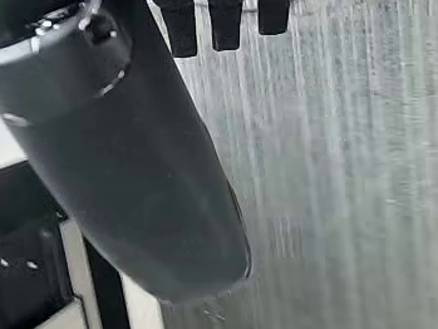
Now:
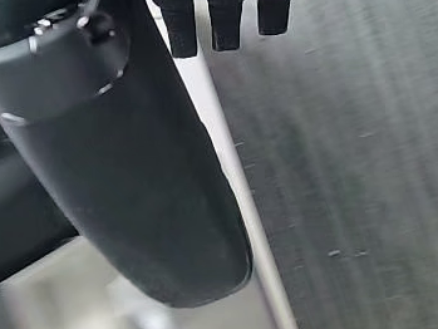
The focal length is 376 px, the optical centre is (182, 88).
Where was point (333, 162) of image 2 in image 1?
hidden
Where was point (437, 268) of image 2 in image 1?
[282, 323]
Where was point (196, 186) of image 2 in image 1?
on the gripper
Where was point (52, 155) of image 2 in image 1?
on the gripper
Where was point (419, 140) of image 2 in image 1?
[282, 228]
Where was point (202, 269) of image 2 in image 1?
on the gripper
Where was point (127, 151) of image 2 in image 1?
on the gripper
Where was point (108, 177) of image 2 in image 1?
on the gripper
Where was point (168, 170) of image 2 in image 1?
on the gripper
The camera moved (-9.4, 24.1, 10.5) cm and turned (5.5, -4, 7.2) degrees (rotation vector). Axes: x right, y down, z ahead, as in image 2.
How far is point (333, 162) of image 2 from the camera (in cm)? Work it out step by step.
Same point in image 1: hidden, so can't triangulate
Depth ≈ 70.9 cm
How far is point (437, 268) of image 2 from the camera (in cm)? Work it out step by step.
Same point in image 1: (282, 323)
Lens distortion: small
Without the rotation = (282, 323) rotated by (-5.5, 4, -7.2) degrees = (353, 365)
Shift in y = 365 - 268 = 97 px
Pixels from centre = 365 - 88 = 277 px
Depth = (focal length × move down - pixels from centre × move ahead) / shift = (376 × 24.1 - 277 × 10.5) / 97 = (9061.6 - 2908.5) / 97 = 6153.1 / 97 = 63.4 cm
